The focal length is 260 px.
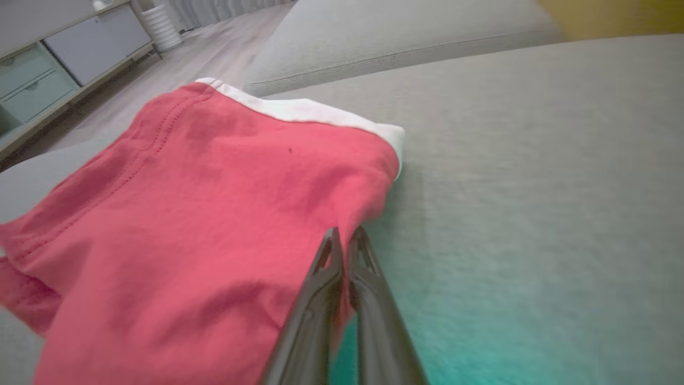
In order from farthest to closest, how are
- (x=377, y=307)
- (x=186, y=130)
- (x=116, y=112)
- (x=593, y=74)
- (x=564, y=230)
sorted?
(x=116, y=112) > (x=593, y=74) > (x=186, y=130) > (x=564, y=230) > (x=377, y=307)

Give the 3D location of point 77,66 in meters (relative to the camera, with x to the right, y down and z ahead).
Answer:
(-1.803, -1.007, 1.689)

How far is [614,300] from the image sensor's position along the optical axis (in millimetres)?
91

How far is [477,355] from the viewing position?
0.296 feet

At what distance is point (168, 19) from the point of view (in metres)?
2.50

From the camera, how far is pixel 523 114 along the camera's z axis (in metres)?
0.17

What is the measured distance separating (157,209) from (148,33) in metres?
3.15

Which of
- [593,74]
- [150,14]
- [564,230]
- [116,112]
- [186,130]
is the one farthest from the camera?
[150,14]

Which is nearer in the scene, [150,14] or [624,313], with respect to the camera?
[624,313]

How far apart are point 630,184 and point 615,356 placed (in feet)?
0.28

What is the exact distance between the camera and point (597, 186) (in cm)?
12.1

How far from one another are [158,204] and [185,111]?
2.33 inches

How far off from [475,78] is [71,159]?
0.44 m

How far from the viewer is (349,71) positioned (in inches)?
16.63

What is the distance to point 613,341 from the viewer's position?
3.30 inches

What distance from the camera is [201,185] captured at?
140 mm

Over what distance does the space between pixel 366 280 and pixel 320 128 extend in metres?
0.10

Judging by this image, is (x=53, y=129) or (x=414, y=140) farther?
(x=53, y=129)

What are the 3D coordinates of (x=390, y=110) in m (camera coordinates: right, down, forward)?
(0.037, -0.079, 0.202)

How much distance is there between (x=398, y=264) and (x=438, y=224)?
0.093 feet

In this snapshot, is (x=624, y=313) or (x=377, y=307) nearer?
(x=377, y=307)

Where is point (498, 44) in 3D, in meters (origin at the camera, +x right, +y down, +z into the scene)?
(0.229, -0.250, 0.378)

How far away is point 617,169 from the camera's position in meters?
0.13
